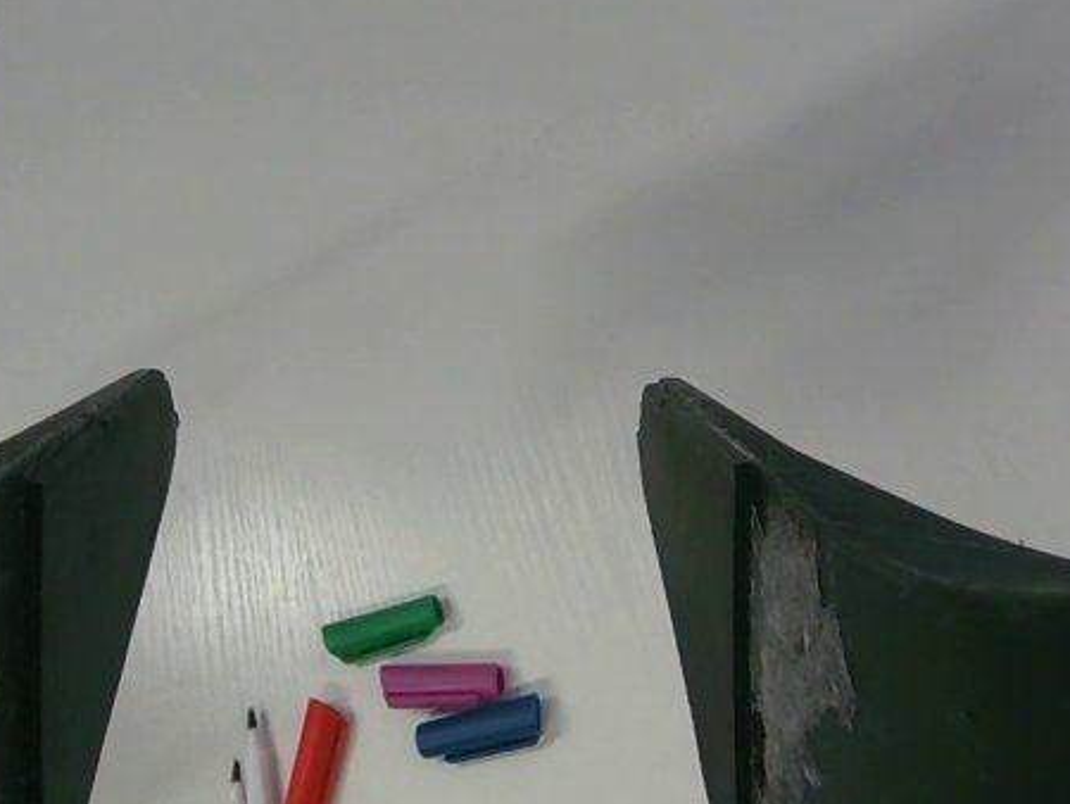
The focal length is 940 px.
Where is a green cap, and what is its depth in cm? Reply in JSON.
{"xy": [386, 626], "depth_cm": 31.5}
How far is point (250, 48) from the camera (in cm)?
45.4
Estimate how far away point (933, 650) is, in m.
0.060
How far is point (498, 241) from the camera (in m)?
0.366
